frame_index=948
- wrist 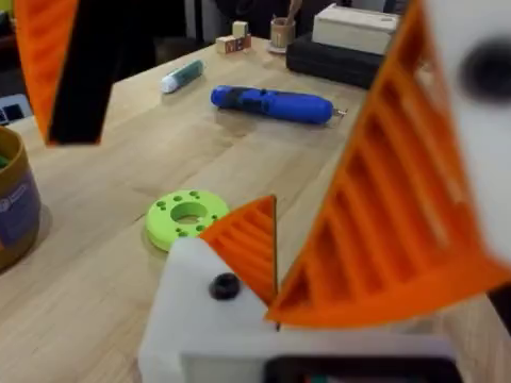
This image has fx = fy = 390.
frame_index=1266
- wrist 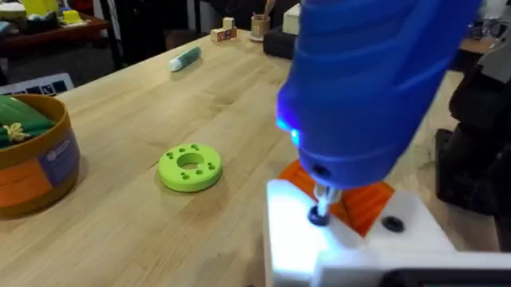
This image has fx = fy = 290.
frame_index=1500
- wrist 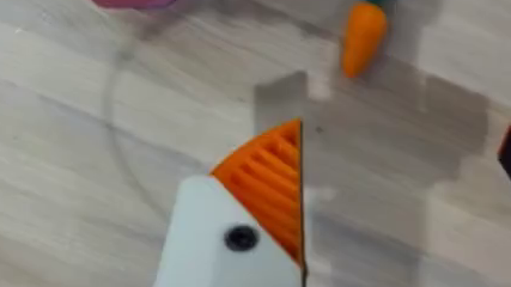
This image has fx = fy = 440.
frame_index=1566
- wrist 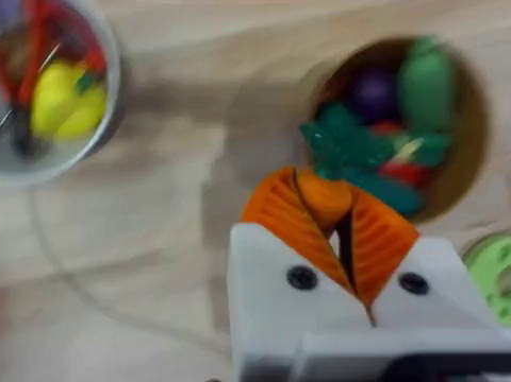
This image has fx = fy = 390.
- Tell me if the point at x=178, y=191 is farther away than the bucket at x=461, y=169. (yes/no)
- Yes.
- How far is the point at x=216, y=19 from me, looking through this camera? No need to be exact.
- About 39 cm.
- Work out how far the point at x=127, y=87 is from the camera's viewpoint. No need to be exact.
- About 38 cm.
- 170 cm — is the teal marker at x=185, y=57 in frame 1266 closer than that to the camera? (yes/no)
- Yes.
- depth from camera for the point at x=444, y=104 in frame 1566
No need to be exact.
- About 32 cm.
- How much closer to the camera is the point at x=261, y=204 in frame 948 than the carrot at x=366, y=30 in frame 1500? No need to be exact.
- 16 cm.
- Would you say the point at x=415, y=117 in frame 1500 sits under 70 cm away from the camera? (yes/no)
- Yes.
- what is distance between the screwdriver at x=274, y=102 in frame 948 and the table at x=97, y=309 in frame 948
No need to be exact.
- About 42 cm.
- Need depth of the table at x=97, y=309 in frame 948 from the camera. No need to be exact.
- About 34 cm.
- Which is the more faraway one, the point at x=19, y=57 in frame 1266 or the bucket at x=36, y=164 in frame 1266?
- The point at x=19, y=57 in frame 1266.
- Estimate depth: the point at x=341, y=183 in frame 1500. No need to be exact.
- About 36 cm.
